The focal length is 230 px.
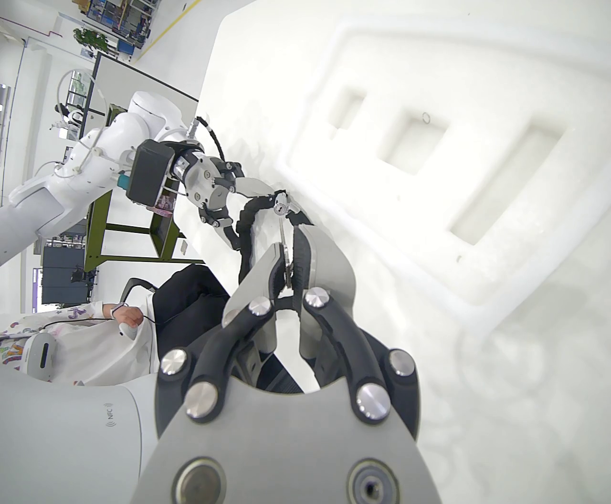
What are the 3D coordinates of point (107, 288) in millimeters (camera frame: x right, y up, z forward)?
(-3877, -895, 4562)

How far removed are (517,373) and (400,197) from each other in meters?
0.176

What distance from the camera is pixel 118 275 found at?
163.77 inches

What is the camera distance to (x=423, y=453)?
0.692 ft

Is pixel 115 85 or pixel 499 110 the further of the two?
pixel 115 85

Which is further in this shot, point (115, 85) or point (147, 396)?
point (115, 85)

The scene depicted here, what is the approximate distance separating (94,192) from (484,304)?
559mm

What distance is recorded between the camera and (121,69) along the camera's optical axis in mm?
1430

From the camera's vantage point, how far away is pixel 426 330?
219 mm

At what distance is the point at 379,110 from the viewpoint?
228 millimetres

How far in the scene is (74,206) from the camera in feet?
1.282

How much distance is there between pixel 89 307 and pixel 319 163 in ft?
3.451

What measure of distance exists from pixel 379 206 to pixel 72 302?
707.9 centimetres

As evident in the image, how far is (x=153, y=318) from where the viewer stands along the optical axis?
857 mm

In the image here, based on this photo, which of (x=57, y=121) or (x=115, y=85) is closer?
(x=115, y=85)

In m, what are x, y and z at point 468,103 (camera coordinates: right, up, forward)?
(0.141, 0.115, 0.173)

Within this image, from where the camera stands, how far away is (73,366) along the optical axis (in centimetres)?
63.7
